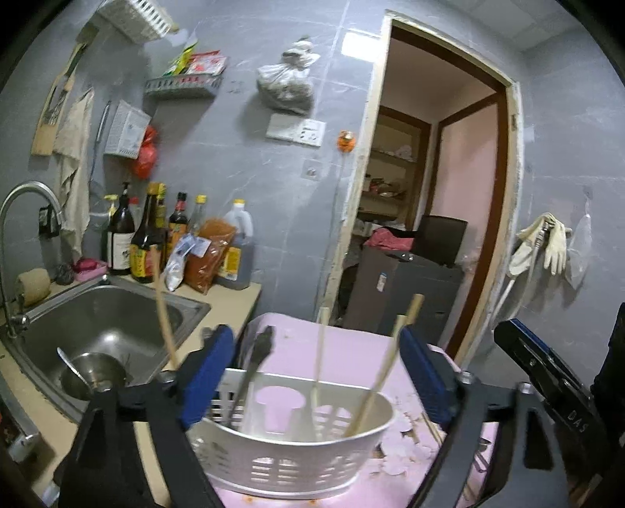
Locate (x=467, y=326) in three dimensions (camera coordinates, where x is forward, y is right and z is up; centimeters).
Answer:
(93.4, 72.3, -29.2)

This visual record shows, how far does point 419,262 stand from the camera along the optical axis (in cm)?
127.8

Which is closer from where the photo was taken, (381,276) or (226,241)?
(226,241)

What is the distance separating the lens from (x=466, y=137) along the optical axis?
1294 mm

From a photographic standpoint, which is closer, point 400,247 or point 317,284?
point 317,284

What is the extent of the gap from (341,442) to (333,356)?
318 millimetres

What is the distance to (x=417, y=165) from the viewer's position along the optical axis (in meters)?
1.87

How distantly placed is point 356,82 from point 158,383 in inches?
35.18

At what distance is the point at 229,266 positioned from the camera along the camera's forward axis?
0.64m

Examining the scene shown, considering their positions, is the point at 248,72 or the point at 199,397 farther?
the point at 248,72

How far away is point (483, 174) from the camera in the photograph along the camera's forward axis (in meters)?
1.13

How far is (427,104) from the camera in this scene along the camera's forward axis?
1715mm

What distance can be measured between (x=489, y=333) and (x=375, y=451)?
3.162ft

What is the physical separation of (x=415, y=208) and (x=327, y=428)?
2034mm

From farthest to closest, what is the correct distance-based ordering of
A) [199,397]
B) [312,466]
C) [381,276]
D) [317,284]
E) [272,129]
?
[381,276] → [317,284] → [272,129] → [312,466] → [199,397]

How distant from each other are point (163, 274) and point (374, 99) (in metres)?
0.87

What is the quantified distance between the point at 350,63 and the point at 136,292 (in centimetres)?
97.1

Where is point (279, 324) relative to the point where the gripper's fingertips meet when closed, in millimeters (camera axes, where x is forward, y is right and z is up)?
(394, -76, -100)

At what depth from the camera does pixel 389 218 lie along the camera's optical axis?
2024 millimetres

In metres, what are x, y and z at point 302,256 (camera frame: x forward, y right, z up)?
(0.760, -0.035, 0.022)

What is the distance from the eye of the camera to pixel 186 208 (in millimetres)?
691

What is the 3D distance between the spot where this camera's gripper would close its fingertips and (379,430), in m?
0.11

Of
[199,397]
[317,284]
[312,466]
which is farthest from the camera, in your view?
[317,284]

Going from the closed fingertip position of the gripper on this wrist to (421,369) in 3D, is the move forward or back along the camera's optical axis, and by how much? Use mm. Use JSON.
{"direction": "back", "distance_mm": 50}

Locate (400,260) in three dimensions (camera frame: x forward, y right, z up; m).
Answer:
(1.181, 0.446, 0.016)

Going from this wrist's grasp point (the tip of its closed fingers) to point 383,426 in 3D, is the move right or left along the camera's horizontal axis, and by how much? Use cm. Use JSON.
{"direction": "right", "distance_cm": 5.4}

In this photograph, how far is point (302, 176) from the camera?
70.1cm
